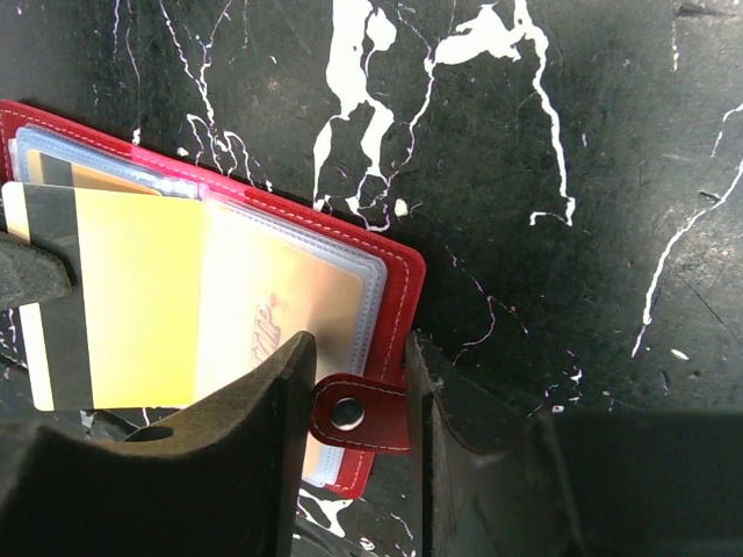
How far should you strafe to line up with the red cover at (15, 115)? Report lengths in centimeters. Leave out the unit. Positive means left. 11.9
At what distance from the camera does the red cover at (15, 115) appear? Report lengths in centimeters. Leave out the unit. 17.3
